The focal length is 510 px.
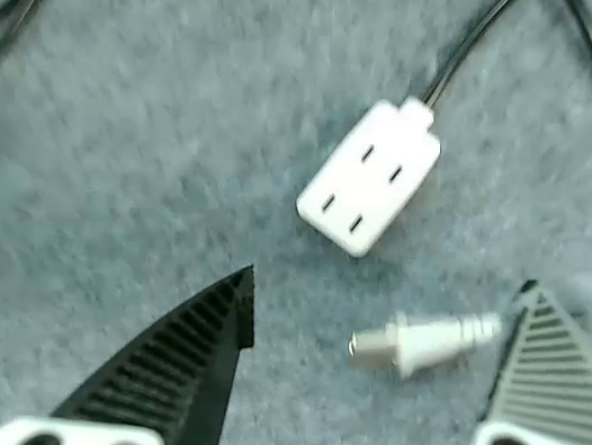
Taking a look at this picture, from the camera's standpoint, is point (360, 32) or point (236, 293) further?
point (360, 32)

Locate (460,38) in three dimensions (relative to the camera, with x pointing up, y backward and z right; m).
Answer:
(0.065, -0.183, 0.059)

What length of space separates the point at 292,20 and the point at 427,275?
4.23 inches

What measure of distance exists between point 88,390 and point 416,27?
6.27 inches

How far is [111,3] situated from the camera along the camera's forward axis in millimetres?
191

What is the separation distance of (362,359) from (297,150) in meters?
0.085

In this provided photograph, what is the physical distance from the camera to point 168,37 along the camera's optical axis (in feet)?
0.625

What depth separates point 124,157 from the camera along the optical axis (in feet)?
0.645

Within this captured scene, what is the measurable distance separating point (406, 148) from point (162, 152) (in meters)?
0.092

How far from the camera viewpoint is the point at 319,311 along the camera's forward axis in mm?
200

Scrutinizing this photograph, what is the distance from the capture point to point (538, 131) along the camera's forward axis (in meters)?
0.185

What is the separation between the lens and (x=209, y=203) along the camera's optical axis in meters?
0.197

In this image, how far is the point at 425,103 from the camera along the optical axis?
186mm

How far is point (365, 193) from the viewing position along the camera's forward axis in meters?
0.174

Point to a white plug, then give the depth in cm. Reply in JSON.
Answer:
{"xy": [425, 343], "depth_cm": 18.1}

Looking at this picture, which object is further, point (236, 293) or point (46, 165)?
point (46, 165)

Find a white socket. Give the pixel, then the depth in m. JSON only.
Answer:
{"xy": [369, 192], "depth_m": 0.174}

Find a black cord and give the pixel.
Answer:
[482, 32]

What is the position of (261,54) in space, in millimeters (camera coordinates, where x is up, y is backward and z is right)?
(63, -188, -13)
